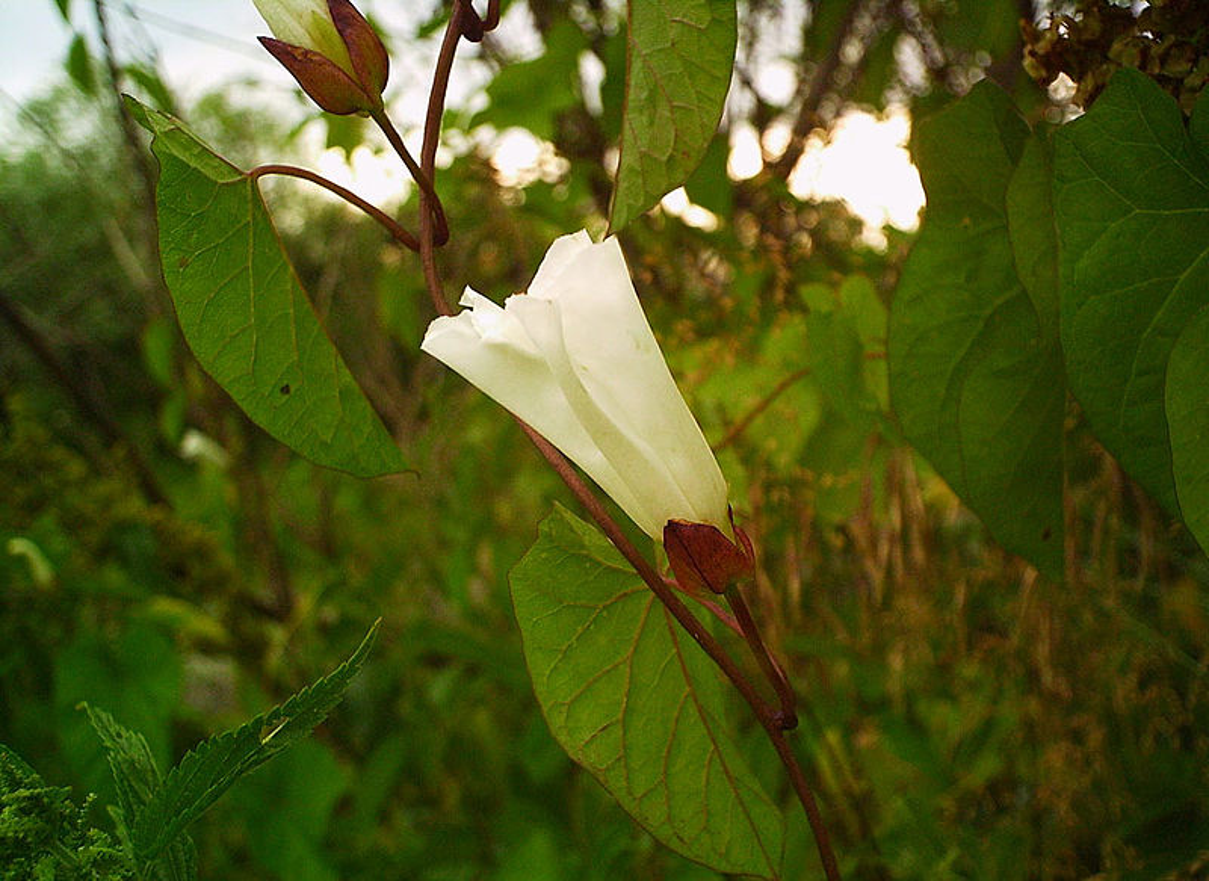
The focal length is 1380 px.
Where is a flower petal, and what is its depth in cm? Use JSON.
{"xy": [627, 378], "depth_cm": 17.7}
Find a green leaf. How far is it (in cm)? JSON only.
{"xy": [984, 324], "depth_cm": 22.6}
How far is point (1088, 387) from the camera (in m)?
0.197
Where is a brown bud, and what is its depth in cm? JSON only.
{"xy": [322, 79], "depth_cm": 19.8}
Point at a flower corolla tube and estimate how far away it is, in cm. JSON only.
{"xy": [590, 383], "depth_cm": 17.5}
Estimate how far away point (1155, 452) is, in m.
0.200
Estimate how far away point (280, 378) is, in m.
0.220
